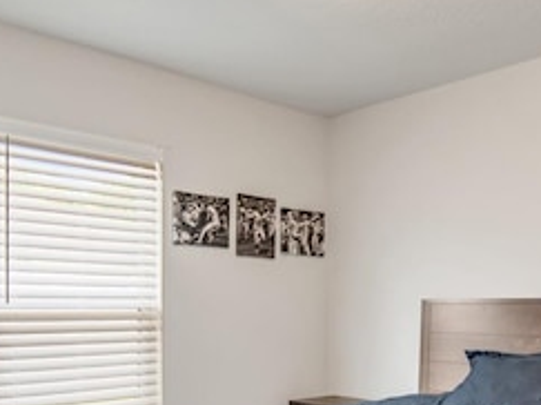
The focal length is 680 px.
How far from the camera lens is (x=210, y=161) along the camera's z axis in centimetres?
410

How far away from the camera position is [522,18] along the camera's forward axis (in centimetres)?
315

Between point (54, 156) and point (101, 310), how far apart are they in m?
0.79

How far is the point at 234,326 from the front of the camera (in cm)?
406

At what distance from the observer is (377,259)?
4.32 meters

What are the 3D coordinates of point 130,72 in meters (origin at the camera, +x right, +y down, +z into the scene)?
(-0.73, -0.66, 3.82)

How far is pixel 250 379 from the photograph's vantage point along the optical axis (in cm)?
408

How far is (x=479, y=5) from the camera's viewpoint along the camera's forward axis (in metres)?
3.03

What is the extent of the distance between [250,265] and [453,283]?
4.03 ft

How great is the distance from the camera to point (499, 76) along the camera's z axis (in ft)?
12.4

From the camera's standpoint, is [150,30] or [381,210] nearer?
[150,30]

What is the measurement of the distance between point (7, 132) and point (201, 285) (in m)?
1.29

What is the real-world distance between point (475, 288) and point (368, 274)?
0.82 meters

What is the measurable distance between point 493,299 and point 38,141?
2.44 metres

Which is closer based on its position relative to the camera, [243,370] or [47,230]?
[47,230]

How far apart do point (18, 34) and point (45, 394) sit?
5.61 feet

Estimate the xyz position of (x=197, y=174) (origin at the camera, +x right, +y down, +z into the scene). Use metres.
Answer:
(-0.41, -0.14, 4.02)

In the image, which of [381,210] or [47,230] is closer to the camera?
[47,230]

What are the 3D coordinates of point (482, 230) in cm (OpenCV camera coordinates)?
(118, 16, 375)

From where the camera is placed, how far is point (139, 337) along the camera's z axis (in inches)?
144

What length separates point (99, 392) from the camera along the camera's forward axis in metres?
3.48
